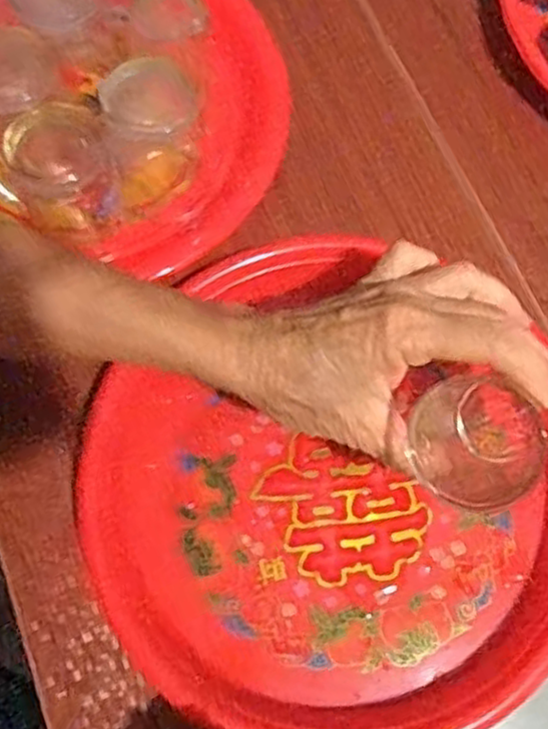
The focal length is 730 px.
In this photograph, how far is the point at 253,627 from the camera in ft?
1.209

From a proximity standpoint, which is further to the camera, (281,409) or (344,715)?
(344,715)

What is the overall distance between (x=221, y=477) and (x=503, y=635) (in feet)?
0.531

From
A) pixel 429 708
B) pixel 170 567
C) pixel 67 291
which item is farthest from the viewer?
pixel 170 567

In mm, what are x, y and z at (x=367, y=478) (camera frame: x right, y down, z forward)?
(50, 61, 391)

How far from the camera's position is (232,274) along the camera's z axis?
15.89 inches

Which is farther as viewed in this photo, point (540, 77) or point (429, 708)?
point (540, 77)

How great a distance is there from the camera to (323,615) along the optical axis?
371mm

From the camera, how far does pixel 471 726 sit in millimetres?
331

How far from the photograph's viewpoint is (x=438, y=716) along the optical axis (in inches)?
13.27

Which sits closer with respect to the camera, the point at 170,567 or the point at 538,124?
the point at 170,567

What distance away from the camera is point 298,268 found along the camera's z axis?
1.338 ft

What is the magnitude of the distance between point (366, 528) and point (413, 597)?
4.1 centimetres

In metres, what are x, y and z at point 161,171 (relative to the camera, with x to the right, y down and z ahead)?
(-0.067, -0.116, 0.441)

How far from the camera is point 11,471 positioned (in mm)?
391

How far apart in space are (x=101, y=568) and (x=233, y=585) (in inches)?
2.66

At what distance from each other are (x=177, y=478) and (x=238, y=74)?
0.760 feet

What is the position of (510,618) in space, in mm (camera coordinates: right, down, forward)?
(119, 127, 369)

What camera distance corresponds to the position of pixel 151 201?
1.447 feet

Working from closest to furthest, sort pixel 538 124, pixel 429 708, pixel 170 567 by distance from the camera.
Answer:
pixel 429 708
pixel 170 567
pixel 538 124

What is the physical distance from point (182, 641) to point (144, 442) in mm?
101

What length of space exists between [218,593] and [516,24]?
401mm

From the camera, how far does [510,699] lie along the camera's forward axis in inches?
13.14
